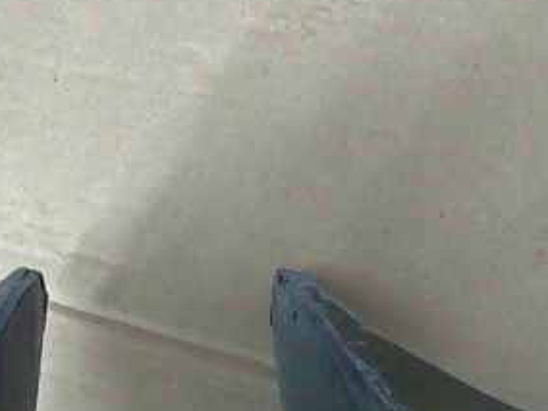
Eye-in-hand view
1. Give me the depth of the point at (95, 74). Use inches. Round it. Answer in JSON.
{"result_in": 6}
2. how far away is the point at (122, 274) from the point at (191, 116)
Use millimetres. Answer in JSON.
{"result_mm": 37}
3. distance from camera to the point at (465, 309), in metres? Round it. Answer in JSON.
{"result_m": 0.15}
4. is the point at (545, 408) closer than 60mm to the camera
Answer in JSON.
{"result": false}
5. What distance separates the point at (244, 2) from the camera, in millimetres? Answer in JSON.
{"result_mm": 158}
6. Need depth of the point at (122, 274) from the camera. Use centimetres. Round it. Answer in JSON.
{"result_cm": 16}
